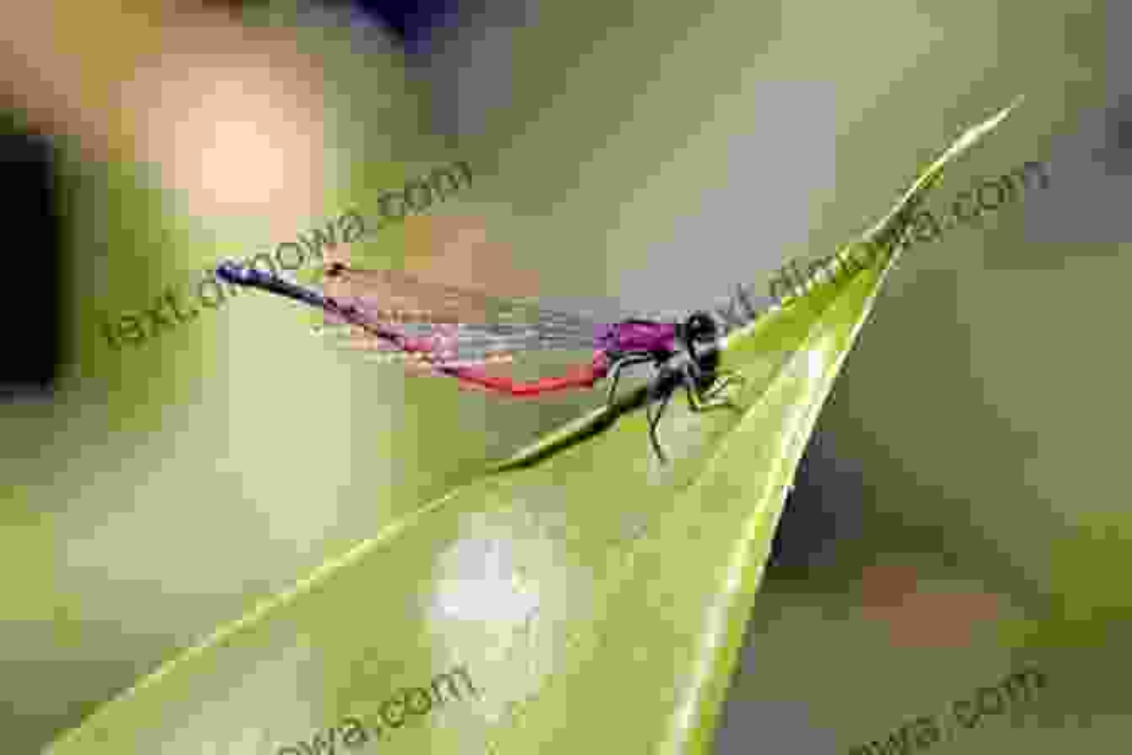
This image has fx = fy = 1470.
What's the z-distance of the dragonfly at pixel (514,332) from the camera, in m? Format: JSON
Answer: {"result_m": 0.104}
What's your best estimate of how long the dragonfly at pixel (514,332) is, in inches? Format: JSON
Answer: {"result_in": 1.5}
